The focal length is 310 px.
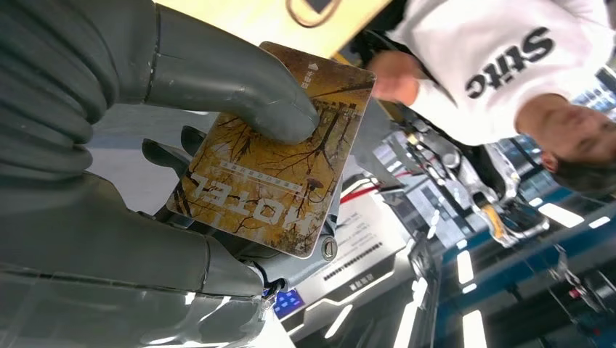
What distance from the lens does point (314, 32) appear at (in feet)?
1.838

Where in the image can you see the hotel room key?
(272, 148)

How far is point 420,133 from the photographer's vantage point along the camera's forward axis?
1.875 metres

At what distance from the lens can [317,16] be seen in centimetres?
53.1
